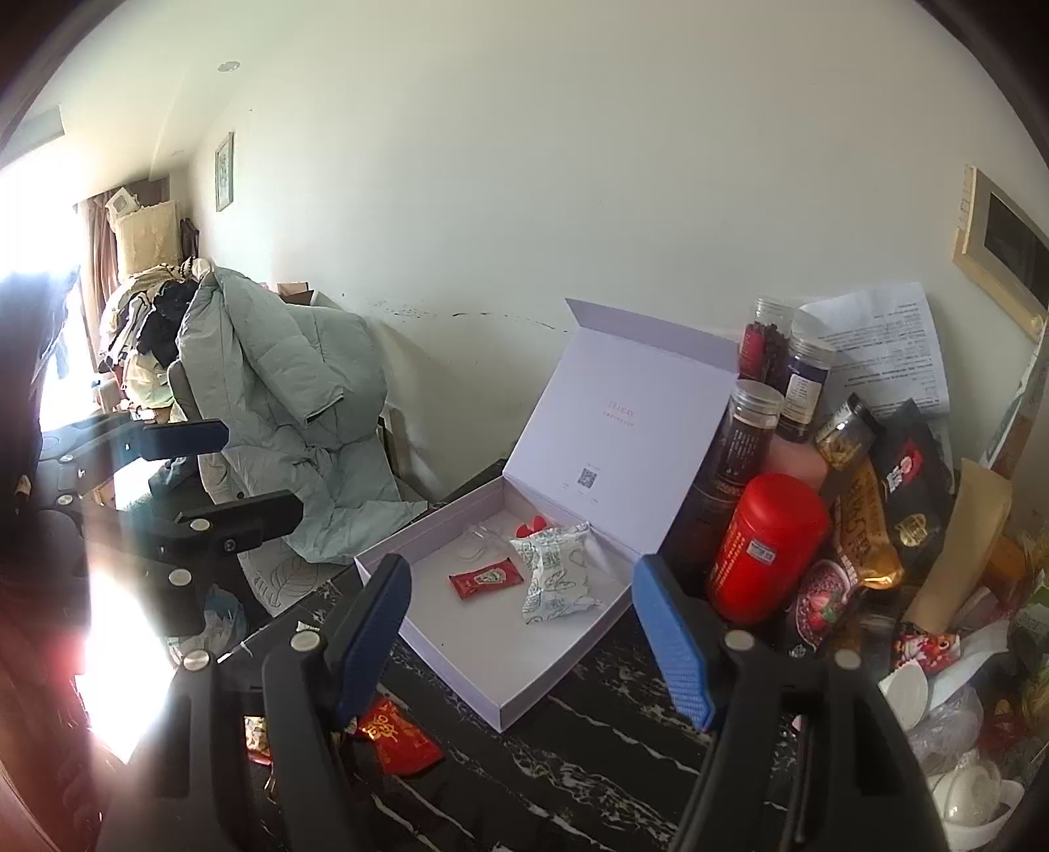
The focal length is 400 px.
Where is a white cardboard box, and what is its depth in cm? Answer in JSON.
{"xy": [617, 436], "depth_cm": 45.3}
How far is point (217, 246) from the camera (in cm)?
152.1
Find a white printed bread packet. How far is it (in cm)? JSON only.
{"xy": [555, 554], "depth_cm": 40.2}
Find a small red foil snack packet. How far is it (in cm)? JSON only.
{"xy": [500, 575], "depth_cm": 44.3}
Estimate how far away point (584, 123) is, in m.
0.446
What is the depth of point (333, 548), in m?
0.765
